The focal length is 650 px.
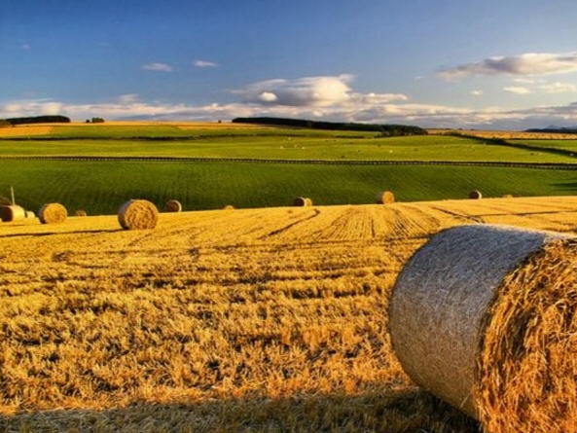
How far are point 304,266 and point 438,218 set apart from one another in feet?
37.2

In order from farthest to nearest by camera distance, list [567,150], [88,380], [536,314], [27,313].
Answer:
1. [567,150]
2. [27,313]
3. [88,380]
4. [536,314]

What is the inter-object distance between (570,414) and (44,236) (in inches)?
757

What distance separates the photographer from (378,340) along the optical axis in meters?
7.99

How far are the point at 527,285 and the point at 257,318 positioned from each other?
182 inches

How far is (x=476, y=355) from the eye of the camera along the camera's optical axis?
4.97 m

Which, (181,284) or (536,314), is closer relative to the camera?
(536,314)

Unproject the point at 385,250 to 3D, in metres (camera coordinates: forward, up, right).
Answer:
(15.18, -0.80, 2.29)

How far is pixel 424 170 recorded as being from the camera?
5725cm

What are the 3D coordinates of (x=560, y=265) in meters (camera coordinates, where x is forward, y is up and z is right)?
(5.25, -0.40, 2.25)

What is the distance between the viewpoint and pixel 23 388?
6605 millimetres

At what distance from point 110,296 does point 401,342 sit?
613cm

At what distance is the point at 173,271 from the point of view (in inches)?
513

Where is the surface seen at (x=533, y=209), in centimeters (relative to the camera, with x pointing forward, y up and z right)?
(2623, 28, 1012)

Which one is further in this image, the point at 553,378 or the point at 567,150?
the point at 567,150

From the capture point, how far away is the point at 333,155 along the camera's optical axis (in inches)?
2870

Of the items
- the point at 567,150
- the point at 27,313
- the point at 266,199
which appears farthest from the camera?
the point at 567,150

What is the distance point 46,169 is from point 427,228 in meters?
47.0

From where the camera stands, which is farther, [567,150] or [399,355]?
[567,150]

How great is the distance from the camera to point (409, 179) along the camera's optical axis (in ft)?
177

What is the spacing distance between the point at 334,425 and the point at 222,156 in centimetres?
6647

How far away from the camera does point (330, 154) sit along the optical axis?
7403 cm

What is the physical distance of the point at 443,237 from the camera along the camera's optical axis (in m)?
6.23
